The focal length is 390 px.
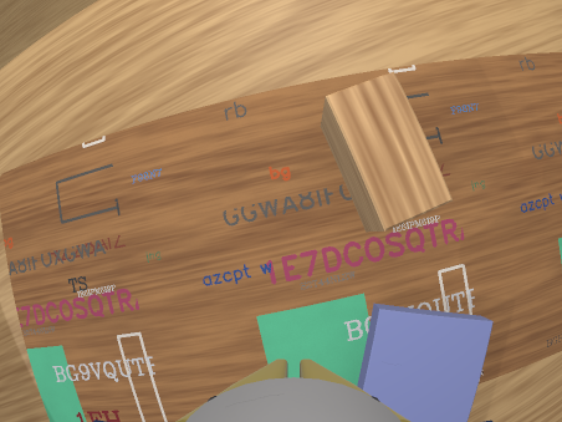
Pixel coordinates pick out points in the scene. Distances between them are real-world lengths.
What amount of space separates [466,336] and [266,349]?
0.13 meters

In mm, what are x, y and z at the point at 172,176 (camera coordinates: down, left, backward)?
(-23, 71, -243)

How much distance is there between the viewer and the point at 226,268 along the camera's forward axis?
0.781ft

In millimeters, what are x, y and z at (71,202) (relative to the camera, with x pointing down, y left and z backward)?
(-7, 149, -247)

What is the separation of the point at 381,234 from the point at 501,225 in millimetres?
86

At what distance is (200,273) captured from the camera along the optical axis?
239 millimetres

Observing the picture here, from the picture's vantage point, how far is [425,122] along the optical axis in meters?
0.24

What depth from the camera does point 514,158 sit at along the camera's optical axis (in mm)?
231

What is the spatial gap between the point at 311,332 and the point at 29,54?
0.31 m

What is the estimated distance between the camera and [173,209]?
0.24 m

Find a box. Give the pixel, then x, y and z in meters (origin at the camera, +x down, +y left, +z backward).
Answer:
(424, 362), at (0.091, -0.086, -0.208)

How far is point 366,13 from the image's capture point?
0.24 meters

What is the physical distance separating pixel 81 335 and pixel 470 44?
349 millimetres

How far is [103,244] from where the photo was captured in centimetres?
24.4

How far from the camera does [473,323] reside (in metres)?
0.21

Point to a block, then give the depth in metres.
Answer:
(383, 153), 0.179 metres
